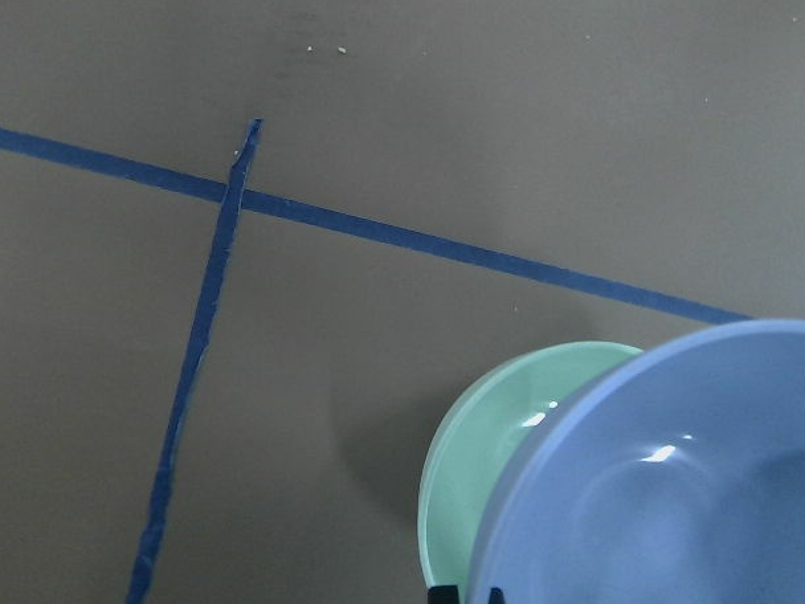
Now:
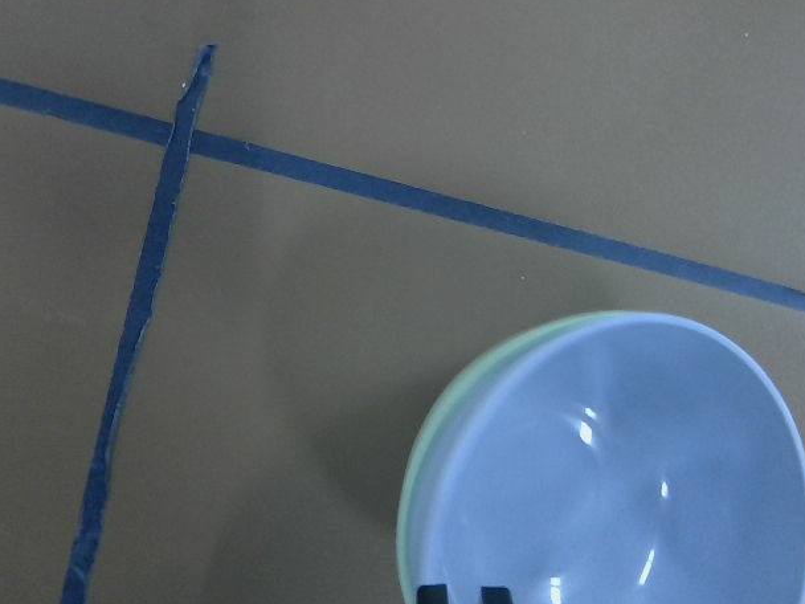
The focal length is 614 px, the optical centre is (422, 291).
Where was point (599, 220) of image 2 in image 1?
[580, 260]
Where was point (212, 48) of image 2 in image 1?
[259, 122]
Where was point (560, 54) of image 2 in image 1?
[547, 121]
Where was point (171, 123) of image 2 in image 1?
[226, 184]
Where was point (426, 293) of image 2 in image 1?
[436, 322]
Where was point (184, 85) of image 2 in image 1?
[236, 152]
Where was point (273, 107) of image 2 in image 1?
[308, 170]
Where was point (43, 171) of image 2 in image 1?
[120, 225]
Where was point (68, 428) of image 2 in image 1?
[140, 437]
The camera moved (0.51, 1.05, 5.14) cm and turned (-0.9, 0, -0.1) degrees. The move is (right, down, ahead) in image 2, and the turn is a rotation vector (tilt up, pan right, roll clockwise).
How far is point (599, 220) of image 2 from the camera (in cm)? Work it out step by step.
In image 1: (580, 260)
Lens distortion: small
Corrected for the turn = (580, 260) rotated by (0.9, 0, 0.1) degrees = (580, 251)
Parallax in y = 251 − 220 = 31 px
Pixels from centre = 251 − 291 = -40 px
Depth = (focal length × move down − pixels from centre × move ahead) / parallax = (614 × 1.05 − (-40) × 5.14) / 31 = (644.7 − (-205.6)) / 31 = 850.3 / 31 = 27.4 cm
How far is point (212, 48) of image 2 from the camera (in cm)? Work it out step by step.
In image 1: (259, 122)
Lens distortion: small
Corrected for the turn = (259, 122) rotated by (0.9, 0, 0.1) degrees = (259, 111)
Parallax in y = 111 − 48 = 63 px
Pixels from centre = 111 − 291 = -180 px
Depth = (focal length × move down − pixels from centre × move ahead) / parallax = (614 × 1.05 − (-180) × 5.14) / 63 = (644.7 − (-925.2)) / 63 = 1569.9 / 63 = 24.9 cm
